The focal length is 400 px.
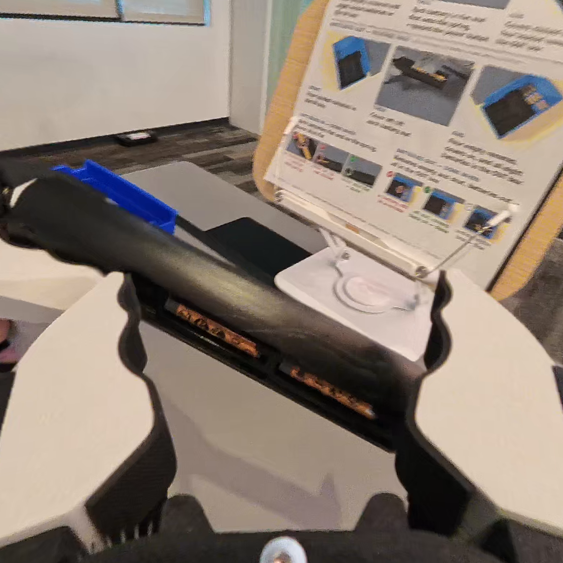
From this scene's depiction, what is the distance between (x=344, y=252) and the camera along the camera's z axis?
603mm

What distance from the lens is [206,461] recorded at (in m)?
0.351

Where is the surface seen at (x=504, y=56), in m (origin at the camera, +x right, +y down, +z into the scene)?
(0.188, -0.190, 0.336)

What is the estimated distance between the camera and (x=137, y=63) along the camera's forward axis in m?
2.888

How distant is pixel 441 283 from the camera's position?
0.115 meters

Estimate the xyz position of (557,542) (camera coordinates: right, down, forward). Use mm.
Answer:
(39, 37, 55)

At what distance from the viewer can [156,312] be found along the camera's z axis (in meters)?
0.158

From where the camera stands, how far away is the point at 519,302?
1.833m

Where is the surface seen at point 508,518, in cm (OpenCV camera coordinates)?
(3.4, 3.5, 5.8)

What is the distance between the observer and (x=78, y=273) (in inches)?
5.83

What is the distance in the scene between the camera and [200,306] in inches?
5.77

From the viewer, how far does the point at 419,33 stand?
0.377 meters
